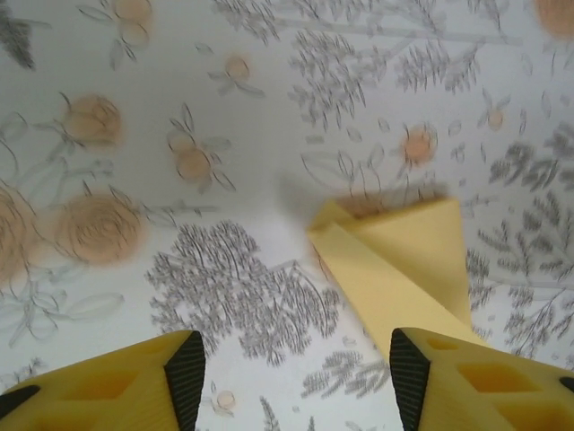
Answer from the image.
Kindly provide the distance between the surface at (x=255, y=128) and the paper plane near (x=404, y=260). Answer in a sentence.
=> In the real scene, the surface at (x=255, y=128) and the paper plane near (x=404, y=260) are separated by 8.6 centimeters, point to point.
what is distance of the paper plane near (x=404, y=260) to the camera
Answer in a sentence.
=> The paper plane near (x=404, y=260) lies at roughly 15.4 centimeters from the camera.
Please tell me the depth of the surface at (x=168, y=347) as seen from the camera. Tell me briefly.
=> The surface at (x=168, y=347) sits 8.0 centimeters from the camera.
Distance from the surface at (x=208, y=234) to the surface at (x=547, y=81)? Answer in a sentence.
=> The estimated distance from the surface at (x=208, y=234) to the surface at (x=547, y=81) is 19.3 centimeters.
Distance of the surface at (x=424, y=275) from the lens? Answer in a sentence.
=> The distance from the camera to the surface at (x=424, y=275) is 15.8 centimeters.
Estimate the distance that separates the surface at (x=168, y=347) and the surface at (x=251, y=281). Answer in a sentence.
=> distance from the surface at (x=168, y=347) to the surface at (x=251, y=281) is roughly 7.2 centimeters
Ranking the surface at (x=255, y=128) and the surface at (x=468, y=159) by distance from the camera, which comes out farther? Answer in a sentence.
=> For the surface at (x=255, y=128) versus the surface at (x=468, y=159), the deeper object is the surface at (x=468, y=159).
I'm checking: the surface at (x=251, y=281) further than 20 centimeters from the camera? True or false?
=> false
